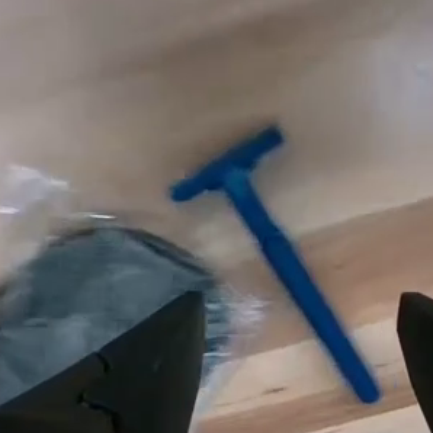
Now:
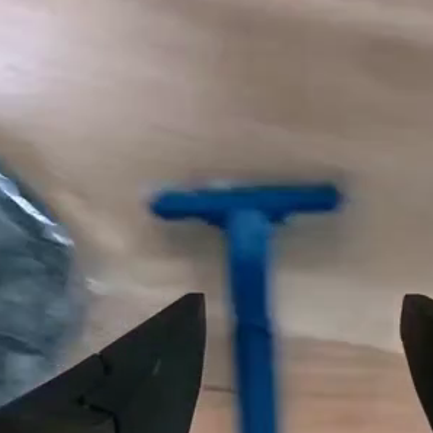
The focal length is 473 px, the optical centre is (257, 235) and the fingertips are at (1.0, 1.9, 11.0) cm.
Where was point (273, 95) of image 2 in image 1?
[207, 89]
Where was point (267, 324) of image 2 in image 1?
[280, 233]
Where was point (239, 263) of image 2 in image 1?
[241, 206]
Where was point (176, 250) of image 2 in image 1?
[205, 216]
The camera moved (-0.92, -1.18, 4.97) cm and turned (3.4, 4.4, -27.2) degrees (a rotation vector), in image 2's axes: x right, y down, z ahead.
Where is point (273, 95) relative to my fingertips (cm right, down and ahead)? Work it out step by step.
Same point in image 1: (207, 89)
Lens distortion: small
Without the rotation = (207, 89) rotated by (-3.4, -4.4, 27.2) degrees = (238, 103)
Shift in x = 238 − 273 = -35 px
Pixels from centre = 238 − 257 = -19 px
Depth = (focal length × move right − pixels from centre × move ahead) / shift = (473 × (-0.92) − (-19) × 4.97) / (-35) = (-435.16 − (-94.43)) / (-35) = -340.73 / (-35) = 9.7 cm
Right of the camera = (x − centre x) × depth / focal length = (273 − 257) × 9.7 / 473 = 0.3 cm
Down from the camera = (y − centre y) × depth / focal length = (95 − 235) × 9.7 / 473 = -2.9 cm
Offset = (right, down, depth) − fingertips = (0.3, -2.9, 9.7) − (1.0, 1.9, 11.0) = (-0.7, -4.8, -1.3) cm
Between the fingers? no
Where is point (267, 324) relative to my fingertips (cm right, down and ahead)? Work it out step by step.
Same point in image 1: (280, 233)
Lens distortion: small
Without the rotation = (280, 233) rotated by (-3.4, -4.4, 27.2) degrees = (237, 262)
Shift in y = 262 − 324 = -62 px
Pixels from centre = 262 − 235 = 27 px
Depth = (focal length × move down − pixels from centre × move ahead) / shift = (473 × (-1.18) − 27 × 4.97) / (-62) = (-558.14 − 134.19) / (-62) = -692.33 / (-62) = 11.2 cm
Right of the camera = (x − centre x) × depth / focal length = (267 − 257) × 11.2 / 473 = 0.2 cm
Down from the camera = (y − centre y) × depth / focal length = (324 − 235) × 11.2 / 473 = 2.1 cm
Offset = (right, down, depth) − fingertips = (0.2, 2.1, 11.2) − (1.0, 1.9, 11.0) = (-0.8, 0.2, 0.2) cm
Between the fingers? yes
